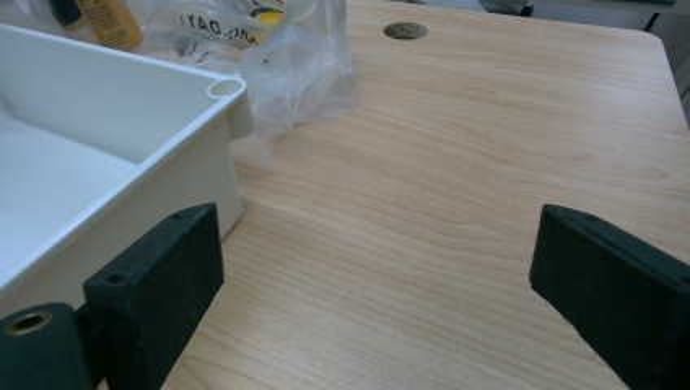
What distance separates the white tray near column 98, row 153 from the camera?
I'd say 261 mm.
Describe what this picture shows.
A gripper's two dark fingers reach over a light wood-grain table, with a white plastic bin on the left and a clear plastic bag behind it.
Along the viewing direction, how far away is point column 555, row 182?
Around 228 mm.
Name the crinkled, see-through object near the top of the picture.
It is a clear plastic bag.
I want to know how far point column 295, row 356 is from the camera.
Depth: 161 mm.
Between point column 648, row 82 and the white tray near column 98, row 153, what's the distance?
They're about 453 mm apart.
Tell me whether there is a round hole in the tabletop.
Yes, near the far edge.
